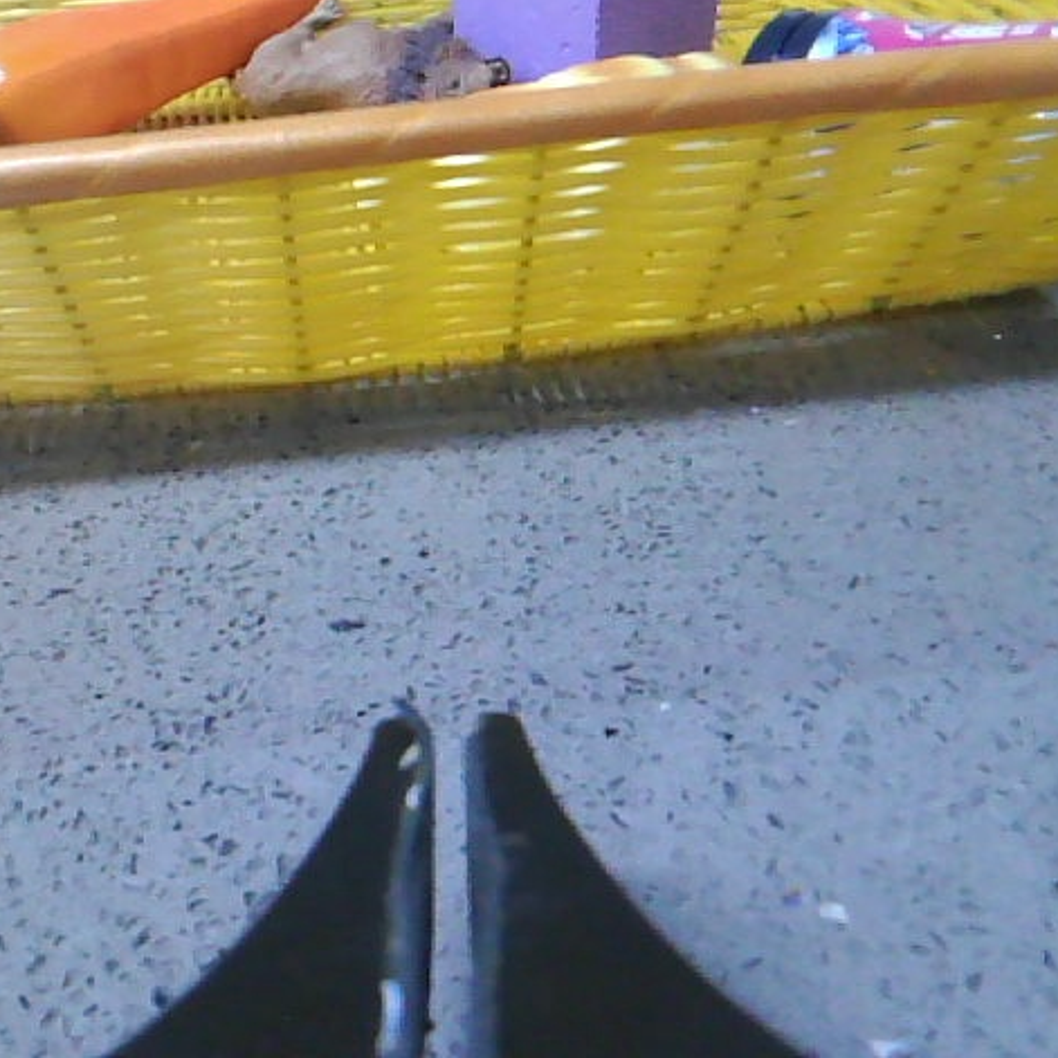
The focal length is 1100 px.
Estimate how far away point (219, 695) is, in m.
0.183
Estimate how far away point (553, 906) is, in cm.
7.7
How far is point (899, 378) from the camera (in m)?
0.251
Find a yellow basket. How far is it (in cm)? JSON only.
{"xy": [212, 250], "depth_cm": 20.0}
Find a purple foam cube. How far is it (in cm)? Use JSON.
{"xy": [546, 25], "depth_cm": 33.1}
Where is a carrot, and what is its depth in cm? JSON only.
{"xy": [81, 70], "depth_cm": 33.6}
